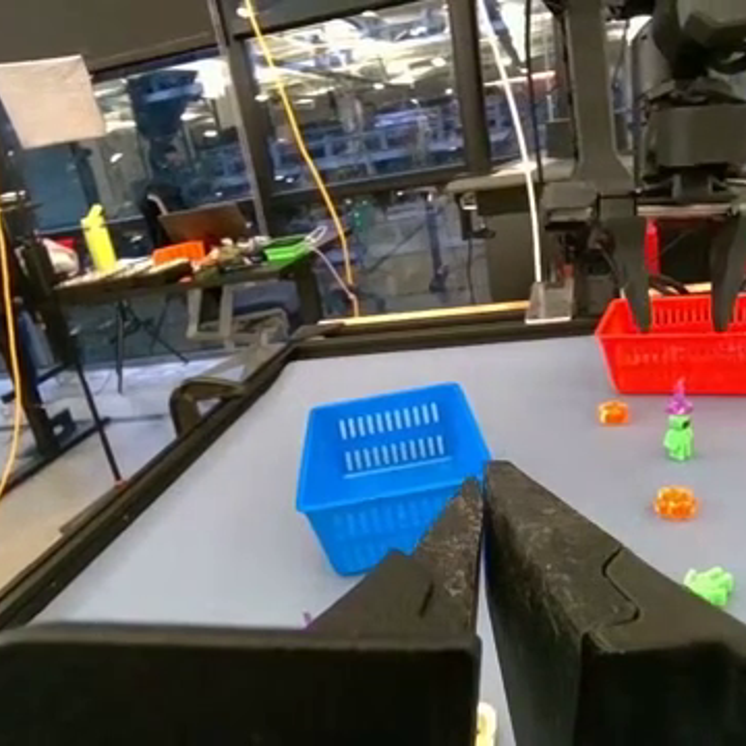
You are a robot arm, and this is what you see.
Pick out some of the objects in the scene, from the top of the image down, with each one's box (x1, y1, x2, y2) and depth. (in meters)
1. yellow bottle: [81, 203, 118, 271], 2.257 m
2. laptop: [160, 203, 251, 247], 2.368 m
3. green tray: [265, 236, 311, 263], 2.173 m
4. blue plastic basket: [296, 383, 489, 574], 0.503 m
5. orange pumpkin toy: [597, 400, 630, 427], 0.519 m
6. green toy figure: [663, 414, 694, 462], 0.449 m
7. orange pumpkin toy: [653, 487, 698, 520], 0.392 m

